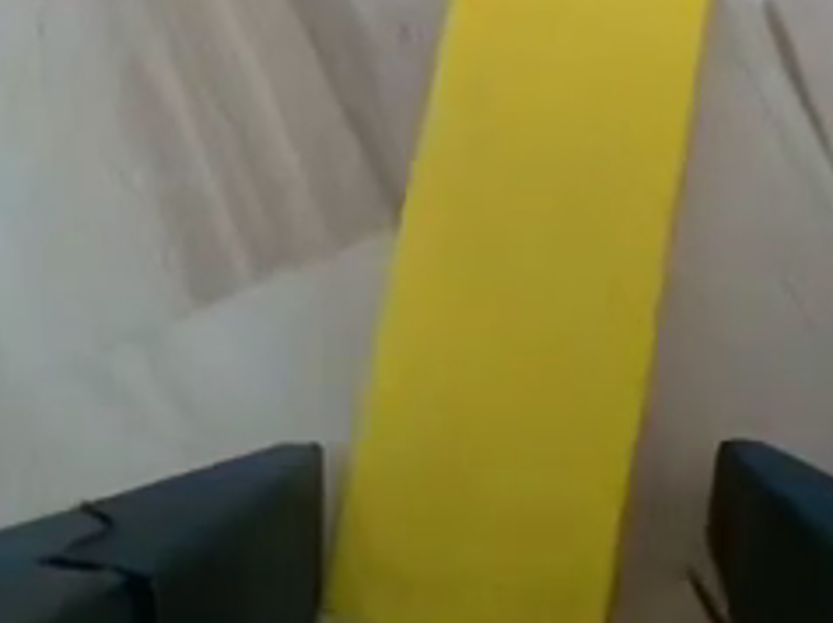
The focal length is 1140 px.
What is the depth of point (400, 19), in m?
0.12
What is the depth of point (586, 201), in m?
0.10
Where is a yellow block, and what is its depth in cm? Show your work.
Position in the image: (502, 407)
Edge pixels: (399, 228), (661, 277)
Apparent span = sqrt((661 - 399)^2 + (277 - 228)^2) = 267 px
Actual span: about 2.3 cm
Distance = focal length * actual span / apparent span = 1140 * 2.3 / 267 = 9.8 cm
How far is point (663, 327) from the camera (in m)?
0.11
